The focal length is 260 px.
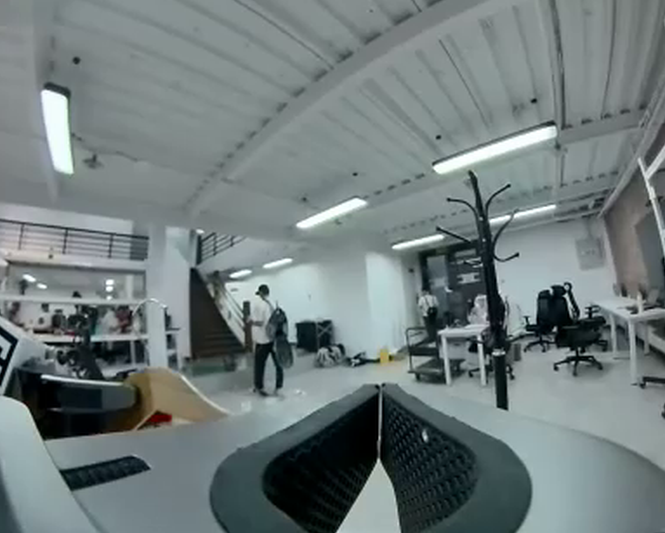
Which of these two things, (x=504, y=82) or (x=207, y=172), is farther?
(x=207, y=172)

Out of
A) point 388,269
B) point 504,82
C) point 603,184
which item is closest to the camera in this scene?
point 504,82

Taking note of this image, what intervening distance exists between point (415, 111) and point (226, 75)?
1.600m

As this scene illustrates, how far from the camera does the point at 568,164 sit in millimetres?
2648

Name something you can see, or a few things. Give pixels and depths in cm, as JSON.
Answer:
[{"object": "coat rack", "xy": [490, 285], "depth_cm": 90.8}]

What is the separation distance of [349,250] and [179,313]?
377.6 centimetres

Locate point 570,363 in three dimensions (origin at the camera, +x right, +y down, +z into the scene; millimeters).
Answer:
(3334, 1450, 2706)

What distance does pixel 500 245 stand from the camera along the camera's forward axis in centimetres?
503.3

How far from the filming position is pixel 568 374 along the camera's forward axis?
7.875 ft

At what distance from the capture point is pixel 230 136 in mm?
2367

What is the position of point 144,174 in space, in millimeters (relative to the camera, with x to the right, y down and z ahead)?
(-2352, -1104, 2877)

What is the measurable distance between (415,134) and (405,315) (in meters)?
3.990

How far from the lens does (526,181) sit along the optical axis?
3315mm

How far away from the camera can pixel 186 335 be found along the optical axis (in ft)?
16.844

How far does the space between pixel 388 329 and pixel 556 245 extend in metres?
4.007

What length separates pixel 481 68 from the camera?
1476mm

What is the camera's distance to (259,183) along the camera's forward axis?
334.5 cm
